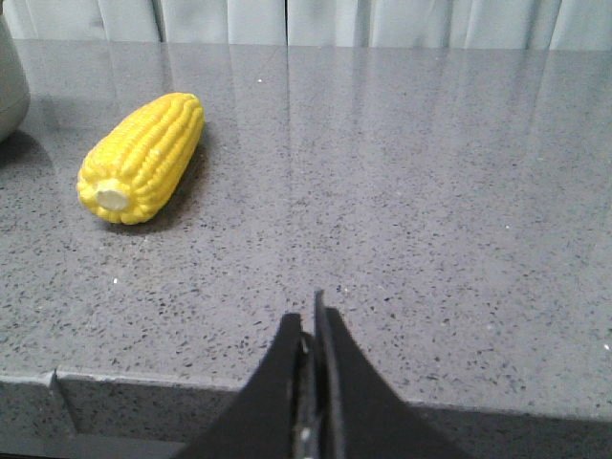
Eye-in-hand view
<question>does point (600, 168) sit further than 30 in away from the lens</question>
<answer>no</answer>
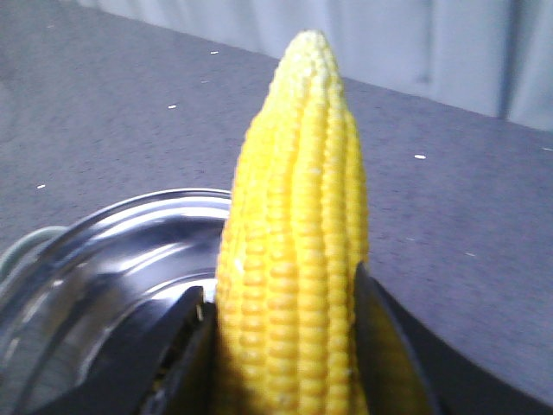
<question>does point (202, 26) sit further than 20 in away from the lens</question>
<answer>yes</answer>
